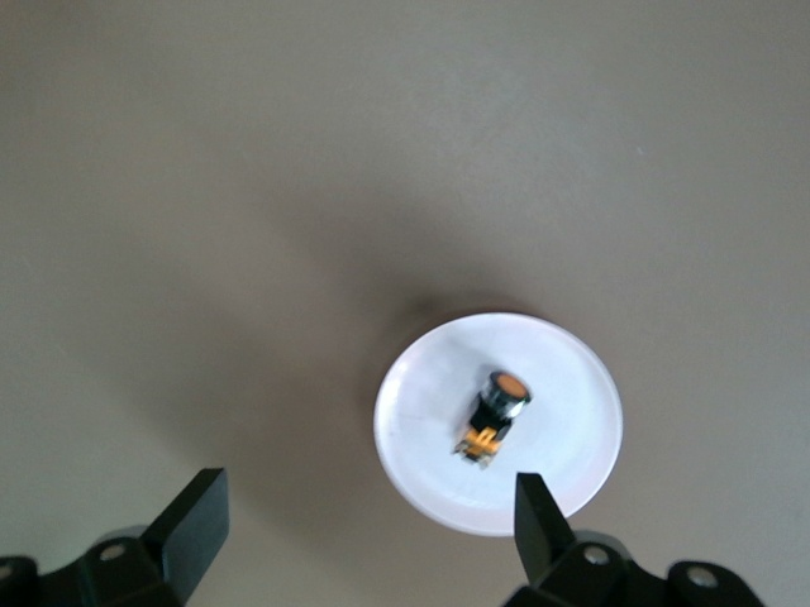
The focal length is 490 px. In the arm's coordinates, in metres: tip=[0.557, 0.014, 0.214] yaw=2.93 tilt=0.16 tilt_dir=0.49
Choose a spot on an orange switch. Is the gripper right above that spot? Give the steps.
Orange switch: at (496, 412)
Where the gripper would land: (425, 321)
Error right in the picture ≈ 0.053 m
Error up in the picture ≈ -0.057 m
Picture right, in the arm's axes = (cos(yaw), sin(yaw)) = (cos(2.93), sin(2.93)) = (-0.978, 0.210)
Picture up, in the arm's axes = (-sin(yaw), cos(yaw)) = (-0.210, -0.978)
Move = error right × picture right + error up × picture up = 0.053 × (-0.978, 0.210) + (-0.057) × (-0.210, -0.978) = (-0.040, 0.067) m
Goal = tip + move = (0.557, 0.014) + (-0.040, 0.067) = (0.517, 0.081) m
Length of the move = √((-0.040)² + 0.067²) = 0.078 m
Lined up (within 0.02 m)? 0.078 ≥ 0.02, so no
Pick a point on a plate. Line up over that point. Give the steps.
Plate: at (424, 435)
Where the gripper would land: (425, 321)
Error right in the picture ≈ -0.001 m
Error up in the picture ≈ -0.096 m
Picture right, in the arm's axes = (cos(yaw), sin(yaw)) = (cos(2.93), sin(2.93)) = (-0.978, 0.210)
Picture up, in the arm's axes = (-sin(yaw), cos(yaw)) = (-0.210, -0.978)
Move = error right × picture right + error up × picture up = -0.001 × (-0.978, 0.210) + (-0.096) × (-0.210, -0.978) = (0.021, 0.094) m
Goal = tip + move = (0.557, 0.014) + (0.021, 0.094) = (0.578, 0.108) m
Length of the move = √(0.021² + 0.094²) = 0.096 m
Lined up before the move (within 0.02 m)? 0.096 ≥ 0.02, so no
